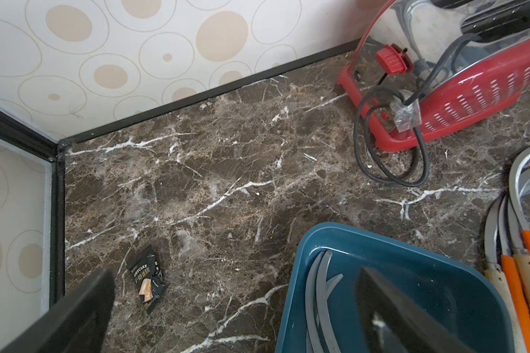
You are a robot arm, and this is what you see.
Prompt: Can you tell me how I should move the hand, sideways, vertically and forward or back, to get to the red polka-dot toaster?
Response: Right: 30.0cm, up: 6.3cm, forward: 27.0cm

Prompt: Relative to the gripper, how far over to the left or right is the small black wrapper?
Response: Left: 14.4cm

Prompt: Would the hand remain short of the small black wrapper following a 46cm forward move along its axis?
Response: Nope

